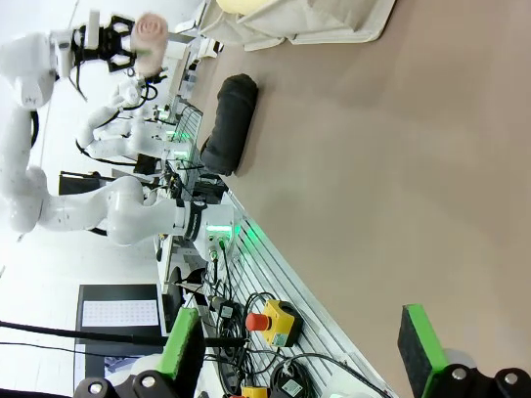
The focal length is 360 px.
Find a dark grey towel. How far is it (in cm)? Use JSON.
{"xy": [230, 119], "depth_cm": 67.8}
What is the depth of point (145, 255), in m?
4.493
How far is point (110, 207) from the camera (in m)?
0.893
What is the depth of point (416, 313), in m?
0.131
